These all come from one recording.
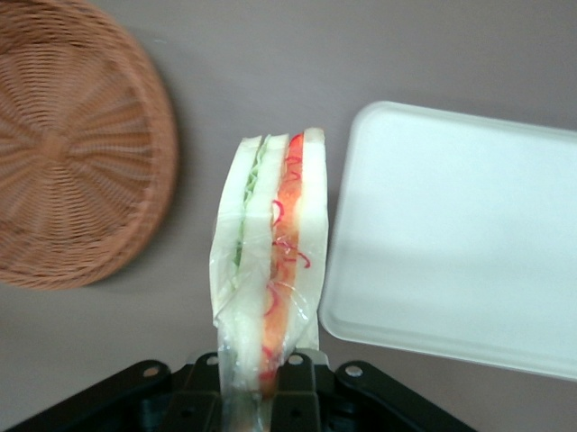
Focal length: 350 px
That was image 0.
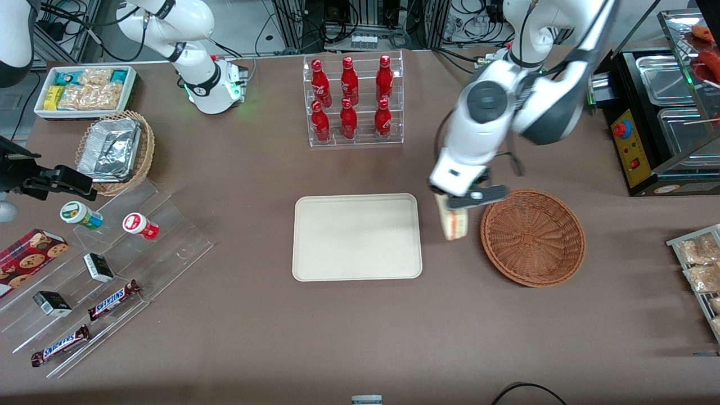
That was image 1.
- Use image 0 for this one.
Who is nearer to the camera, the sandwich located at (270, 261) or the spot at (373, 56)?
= sandwich located at (270, 261)
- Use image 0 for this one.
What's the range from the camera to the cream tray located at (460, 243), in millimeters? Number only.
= 379
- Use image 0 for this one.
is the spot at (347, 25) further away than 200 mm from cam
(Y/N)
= Y
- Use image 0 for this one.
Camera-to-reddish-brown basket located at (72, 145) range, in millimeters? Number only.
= 377
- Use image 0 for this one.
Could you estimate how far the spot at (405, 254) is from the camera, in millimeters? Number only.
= 384
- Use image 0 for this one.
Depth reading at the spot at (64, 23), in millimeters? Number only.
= 336
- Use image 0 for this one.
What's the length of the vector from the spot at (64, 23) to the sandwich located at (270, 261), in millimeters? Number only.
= 359
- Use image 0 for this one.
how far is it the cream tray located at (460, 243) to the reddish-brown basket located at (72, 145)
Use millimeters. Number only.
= 434
